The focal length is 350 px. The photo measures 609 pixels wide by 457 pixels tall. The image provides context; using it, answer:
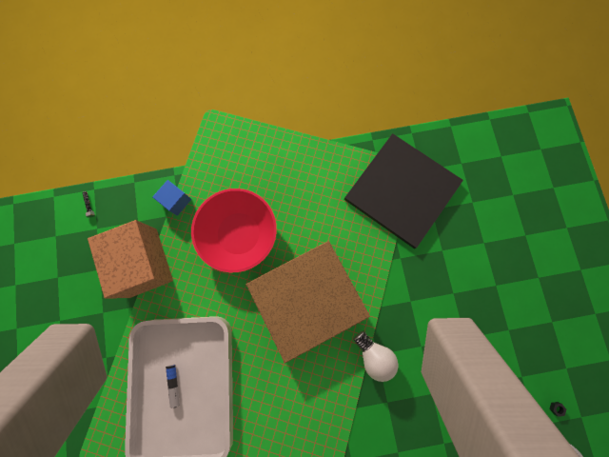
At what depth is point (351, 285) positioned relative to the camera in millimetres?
388

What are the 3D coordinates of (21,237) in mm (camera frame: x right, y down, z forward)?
(-357, 11, 431)

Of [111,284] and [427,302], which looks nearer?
[111,284]

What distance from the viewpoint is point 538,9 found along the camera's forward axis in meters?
1.451

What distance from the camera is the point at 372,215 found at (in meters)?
0.425

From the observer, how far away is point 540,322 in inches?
16.22

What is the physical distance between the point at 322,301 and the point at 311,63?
1269 millimetres

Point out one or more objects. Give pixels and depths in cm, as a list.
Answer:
- tile [403, 190]: 43.1 cm
- battery [172, 386]: 38.5 cm
- bowl [233, 230]: 42.7 cm
- box [307, 301]: 38.4 cm
- tray [197, 388]: 39.4 cm
- cube [171, 198]: 41.0 cm

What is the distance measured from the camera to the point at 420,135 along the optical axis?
17.94 inches

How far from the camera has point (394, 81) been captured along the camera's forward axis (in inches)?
54.81

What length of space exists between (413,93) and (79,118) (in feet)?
4.367

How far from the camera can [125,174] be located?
4.336ft

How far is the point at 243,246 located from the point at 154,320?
131mm

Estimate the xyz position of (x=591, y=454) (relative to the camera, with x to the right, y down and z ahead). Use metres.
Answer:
(0.314, 0.248, 0.386)

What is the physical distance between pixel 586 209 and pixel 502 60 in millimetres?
1252

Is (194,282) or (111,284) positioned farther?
(194,282)

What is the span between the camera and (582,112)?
136.6cm
